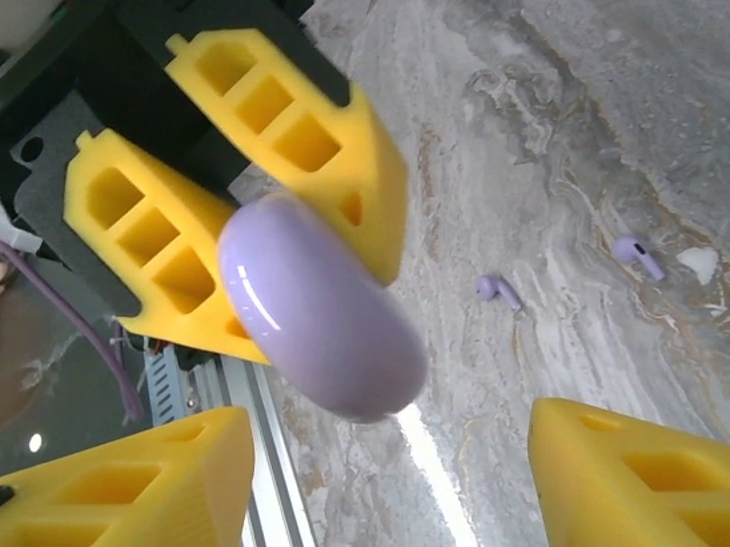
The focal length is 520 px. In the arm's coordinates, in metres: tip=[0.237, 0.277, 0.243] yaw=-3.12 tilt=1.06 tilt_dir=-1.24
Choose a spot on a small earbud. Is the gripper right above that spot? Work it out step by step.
Small earbud: at (490, 285)
Where the gripper would land: (390, 425)
Offset right in the image ≈ -0.043 m (as if seen from straight overhead; perspective puts the point's pixel right of the landing spot)
Offset up in the image ≈ 0.119 m
Image right, in the arm's axes = (cos(yaw), sin(yaw)) = (cos(-3.12), sin(-3.12)) = (-1.000, -0.022)
Image up, in the arm's axes = (-sin(yaw), cos(yaw)) = (0.022, -1.000)
Move = offset right * image right + offset up * image up = -0.043 * (-1.000, -0.022) + 0.119 * (0.022, -1.000) = (0.046, -0.118) m
New position = tip + move = (0.237, 0.277) + (0.046, -0.118) = (0.283, 0.159) m
Length of the move = sqrt(0.046^2 + (-0.118)^2) = 0.127 m
Lined up (within 0.02 m)? 0.127 >= 0.02, so no
